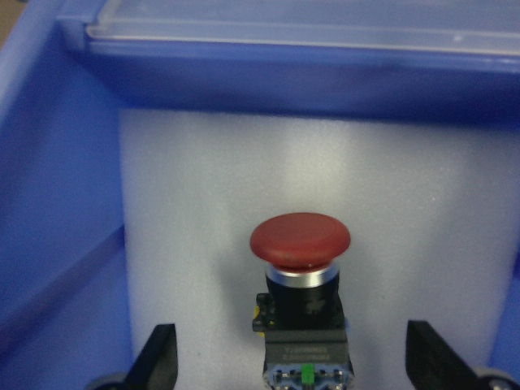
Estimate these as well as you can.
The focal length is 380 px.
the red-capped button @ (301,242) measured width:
4.0 cm
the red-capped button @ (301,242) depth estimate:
14.2 cm
